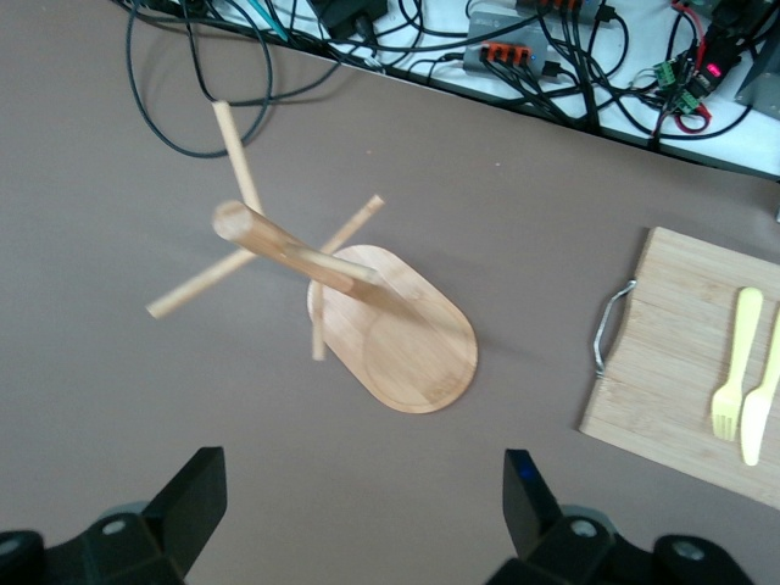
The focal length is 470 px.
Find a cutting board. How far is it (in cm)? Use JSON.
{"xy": [667, 365], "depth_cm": 49.4}
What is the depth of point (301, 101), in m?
0.595
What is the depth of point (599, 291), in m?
0.525
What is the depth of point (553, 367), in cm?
52.4
